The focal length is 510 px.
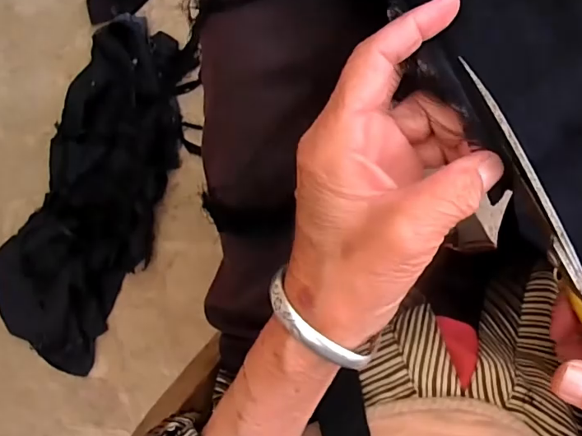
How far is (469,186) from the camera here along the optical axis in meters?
0.192

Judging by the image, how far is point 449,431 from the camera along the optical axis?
245 mm

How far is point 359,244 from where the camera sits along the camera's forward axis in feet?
0.622

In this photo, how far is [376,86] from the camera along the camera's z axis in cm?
19.2

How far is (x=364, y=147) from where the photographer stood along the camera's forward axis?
194 millimetres

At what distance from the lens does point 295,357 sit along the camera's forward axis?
209mm

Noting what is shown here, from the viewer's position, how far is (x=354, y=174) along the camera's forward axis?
191 millimetres

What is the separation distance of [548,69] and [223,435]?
23.2 cm

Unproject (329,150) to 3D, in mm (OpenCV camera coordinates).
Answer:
(14, -25, 190)

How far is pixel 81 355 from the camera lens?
0.848 metres

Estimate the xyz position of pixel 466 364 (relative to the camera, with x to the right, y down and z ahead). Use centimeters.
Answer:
(9.8, 8.3, 26.5)

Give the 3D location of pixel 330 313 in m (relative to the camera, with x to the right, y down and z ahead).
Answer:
(0.015, 0.037, 0.196)

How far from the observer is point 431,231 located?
0.186 metres
